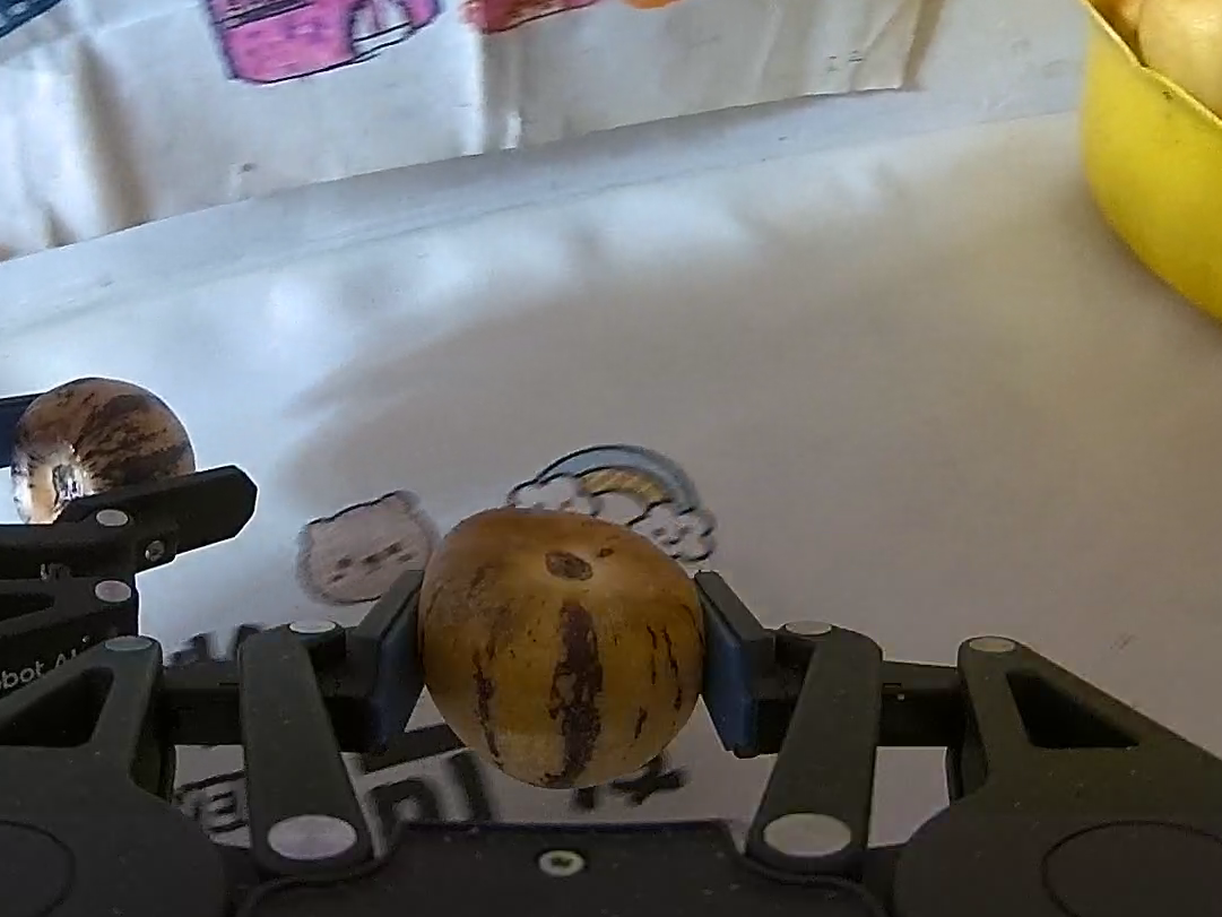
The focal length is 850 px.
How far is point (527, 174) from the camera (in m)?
0.316
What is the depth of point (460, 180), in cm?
30.9
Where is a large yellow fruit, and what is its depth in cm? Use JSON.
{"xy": [1207, 32], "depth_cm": 18.7}
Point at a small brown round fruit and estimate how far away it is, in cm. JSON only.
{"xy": [561, 634], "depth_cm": 10.9}
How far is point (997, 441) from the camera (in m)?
0.245
